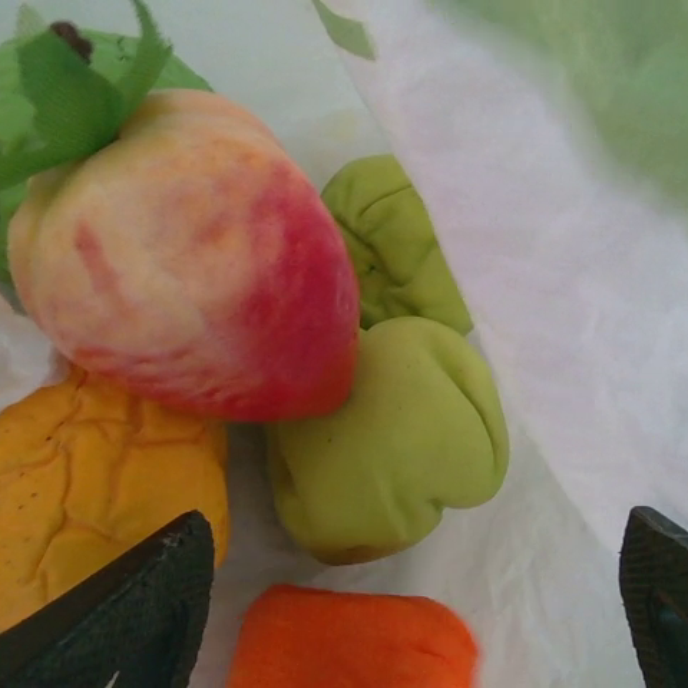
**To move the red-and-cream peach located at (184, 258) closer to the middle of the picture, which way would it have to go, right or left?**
right

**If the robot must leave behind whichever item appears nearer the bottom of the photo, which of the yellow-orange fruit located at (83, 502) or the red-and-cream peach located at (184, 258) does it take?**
the red-and-cream peach

